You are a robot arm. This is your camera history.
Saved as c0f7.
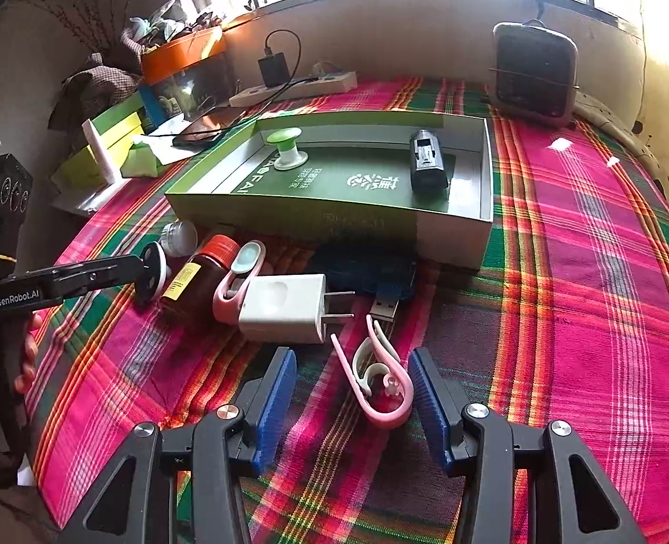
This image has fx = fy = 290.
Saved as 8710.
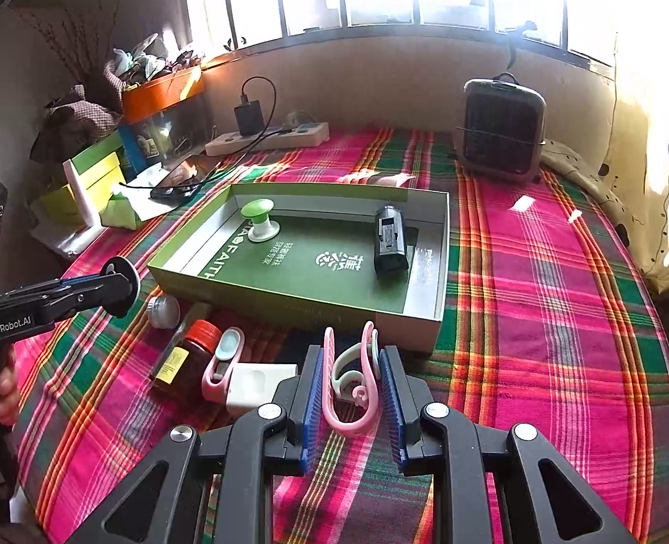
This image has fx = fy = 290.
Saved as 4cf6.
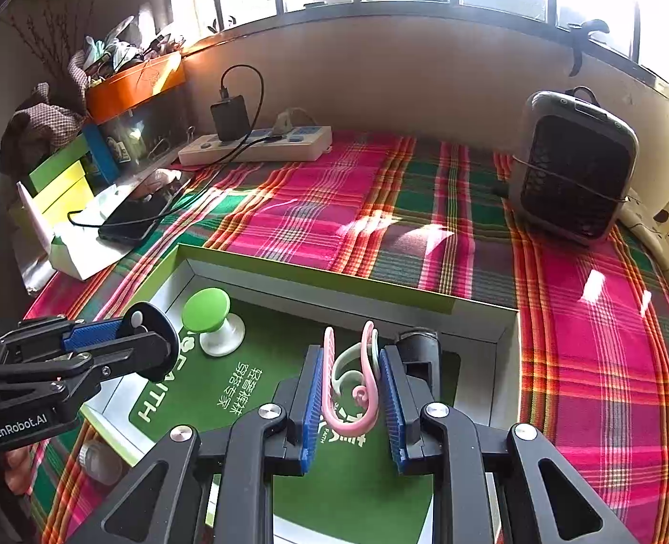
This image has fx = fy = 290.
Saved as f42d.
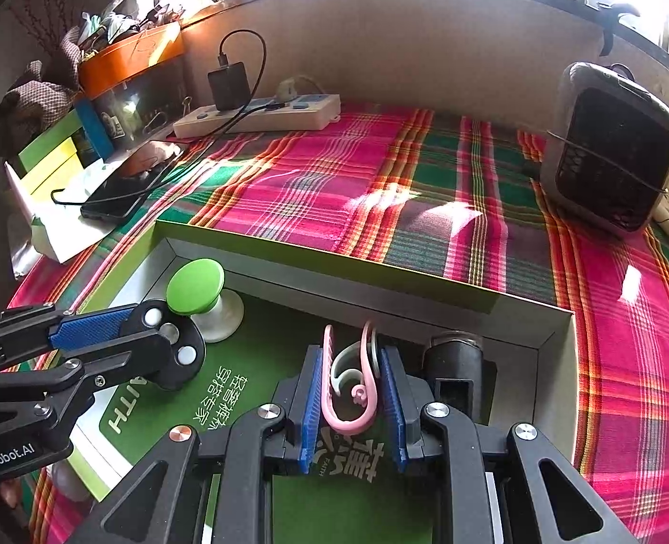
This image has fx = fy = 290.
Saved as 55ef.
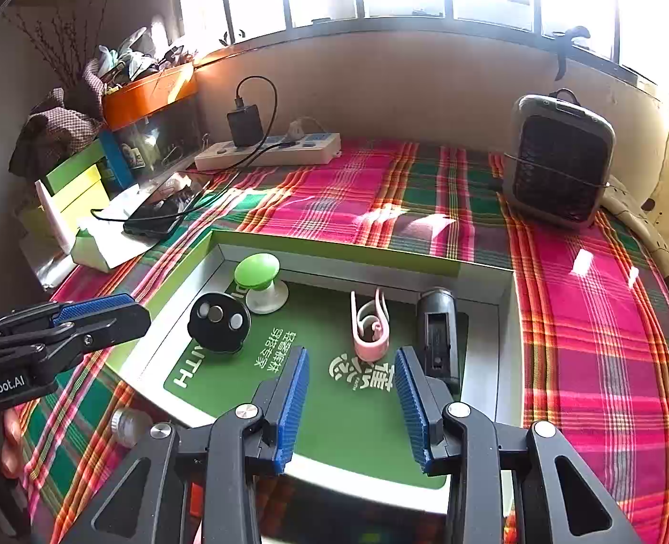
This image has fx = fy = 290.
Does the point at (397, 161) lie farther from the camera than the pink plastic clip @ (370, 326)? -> Yes.
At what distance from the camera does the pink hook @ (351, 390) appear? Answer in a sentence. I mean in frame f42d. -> The pink hook @ (351, 390) sits about 11 centimeters away.
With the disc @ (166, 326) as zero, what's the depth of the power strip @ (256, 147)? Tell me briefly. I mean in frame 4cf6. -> Approximately 24 centimeters.
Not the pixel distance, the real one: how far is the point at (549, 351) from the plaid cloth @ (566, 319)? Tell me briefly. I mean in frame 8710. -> Best guess: 4 centimeters.
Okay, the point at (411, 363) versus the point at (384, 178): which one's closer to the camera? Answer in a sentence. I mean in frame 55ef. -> The point at (411, 363) is nearer the lens.
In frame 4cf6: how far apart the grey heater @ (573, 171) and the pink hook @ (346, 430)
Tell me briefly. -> About 26 centimeters apart.
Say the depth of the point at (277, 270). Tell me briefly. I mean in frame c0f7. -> Roughly 18 centimeters from the viewpoint.
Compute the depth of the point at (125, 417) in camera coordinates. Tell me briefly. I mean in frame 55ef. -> Roughly 13 centimeters from the viewpoint.
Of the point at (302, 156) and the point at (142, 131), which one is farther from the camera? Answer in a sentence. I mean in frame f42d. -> The point at (142, 131) lies farther out.
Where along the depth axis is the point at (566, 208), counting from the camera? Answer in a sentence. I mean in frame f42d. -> It's about 19 centimeters away.
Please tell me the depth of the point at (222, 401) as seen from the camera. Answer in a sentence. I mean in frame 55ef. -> Its depth is about 16 centimeters.
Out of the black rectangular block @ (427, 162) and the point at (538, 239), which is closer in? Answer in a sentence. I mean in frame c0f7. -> The point at (538, 239) is closer to the camera.
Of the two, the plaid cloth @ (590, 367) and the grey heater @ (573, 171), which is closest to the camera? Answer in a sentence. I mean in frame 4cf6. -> The plaid cloth is nearer.
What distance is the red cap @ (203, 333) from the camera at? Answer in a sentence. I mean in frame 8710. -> The red cap @ (203, 333) sits about 18 centimeters away.
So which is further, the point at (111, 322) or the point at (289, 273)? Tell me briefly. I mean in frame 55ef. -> Farther: the point at (289, 273)
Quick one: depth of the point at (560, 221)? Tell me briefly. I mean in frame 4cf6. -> Around 21 centimeters.
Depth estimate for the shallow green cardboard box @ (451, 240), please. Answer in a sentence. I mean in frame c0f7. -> The shallow green cardboard box @ (451, 240) sits about 14 centimeters away.
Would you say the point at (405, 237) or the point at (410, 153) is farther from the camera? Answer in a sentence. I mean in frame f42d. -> That's the point at (410, 153).
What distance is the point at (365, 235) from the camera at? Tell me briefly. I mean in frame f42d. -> Roughly 19 centimeters.
